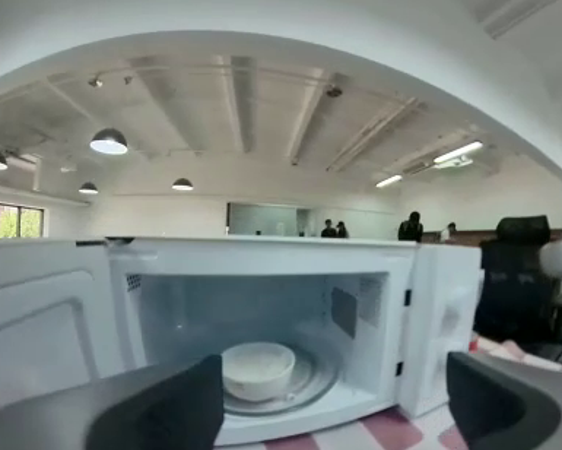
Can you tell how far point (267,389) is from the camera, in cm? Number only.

24.3

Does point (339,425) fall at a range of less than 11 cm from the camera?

no

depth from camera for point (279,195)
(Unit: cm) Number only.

582.0

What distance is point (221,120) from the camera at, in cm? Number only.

457.8

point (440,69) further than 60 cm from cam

yes

